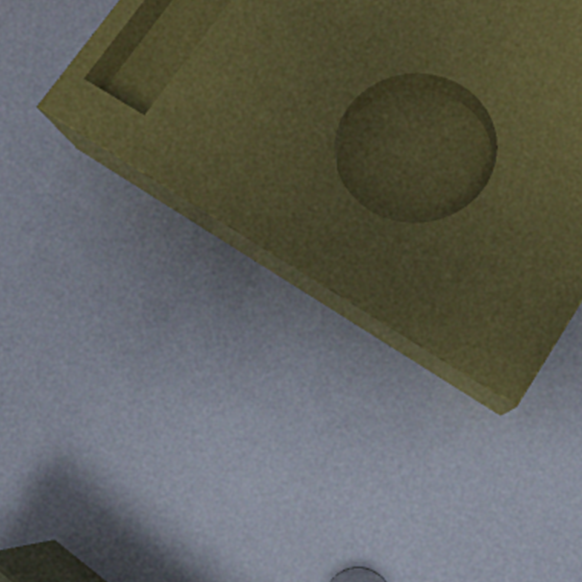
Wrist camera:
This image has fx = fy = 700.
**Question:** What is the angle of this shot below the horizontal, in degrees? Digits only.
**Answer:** 73

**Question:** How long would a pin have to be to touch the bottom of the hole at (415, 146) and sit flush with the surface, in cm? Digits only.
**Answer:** 0.8

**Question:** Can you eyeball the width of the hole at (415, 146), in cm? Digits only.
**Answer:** 4.2

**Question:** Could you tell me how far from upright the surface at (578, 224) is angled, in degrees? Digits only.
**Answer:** 90

